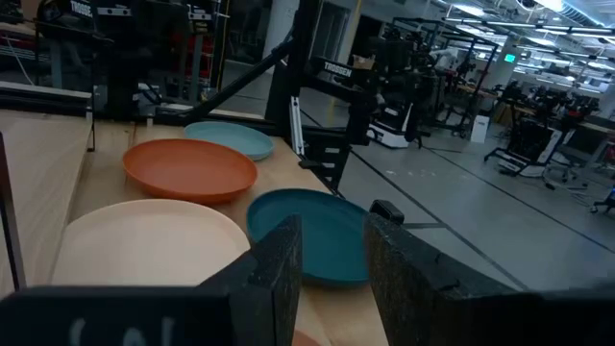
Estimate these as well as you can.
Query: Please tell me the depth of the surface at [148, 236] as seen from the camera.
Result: 0.36m
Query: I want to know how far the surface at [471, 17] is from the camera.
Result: 4.92m
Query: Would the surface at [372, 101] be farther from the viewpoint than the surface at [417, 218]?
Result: no
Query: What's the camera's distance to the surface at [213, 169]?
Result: 0.56m
